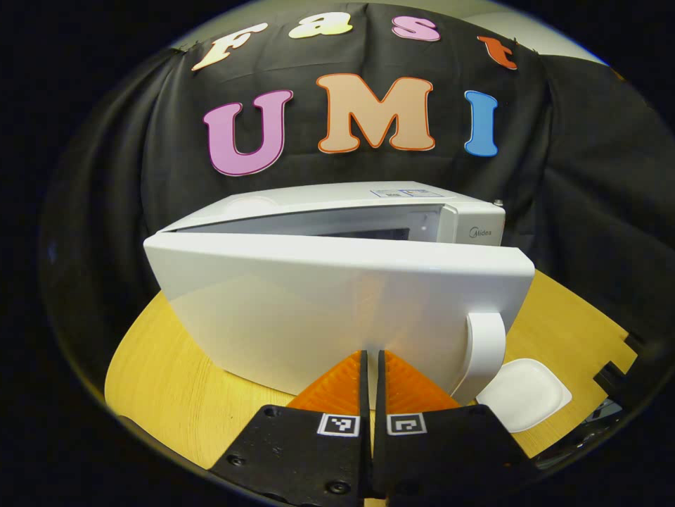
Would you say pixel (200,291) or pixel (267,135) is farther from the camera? Pixel (267,135)
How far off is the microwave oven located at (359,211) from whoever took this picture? 22.6 cm
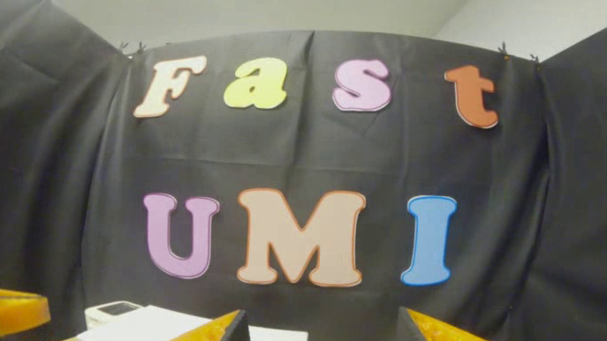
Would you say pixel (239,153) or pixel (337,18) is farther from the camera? Pixel (337,18)
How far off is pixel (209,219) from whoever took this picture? 83.4 cm
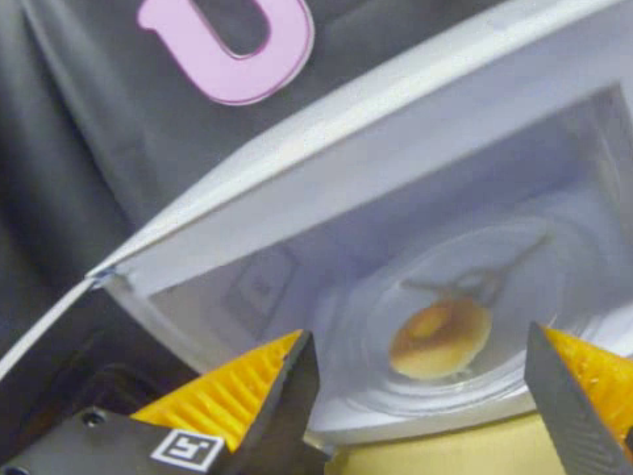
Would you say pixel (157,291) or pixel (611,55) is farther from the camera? Pixel (157,291)
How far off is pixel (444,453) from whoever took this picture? 28.3 cm
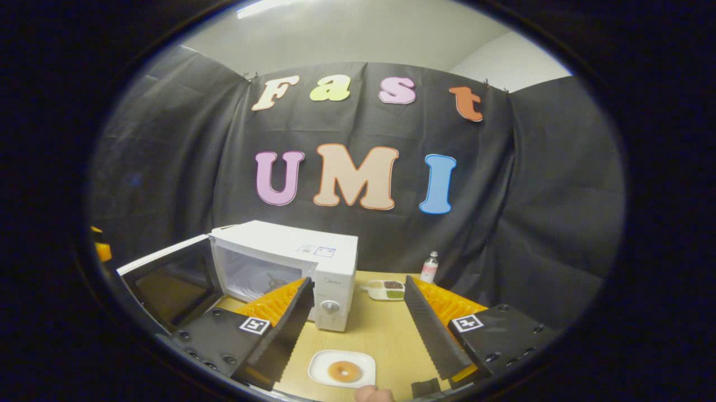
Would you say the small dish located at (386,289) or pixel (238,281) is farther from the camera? The small dish located at (386,289)
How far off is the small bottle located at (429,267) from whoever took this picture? 67.3 cm
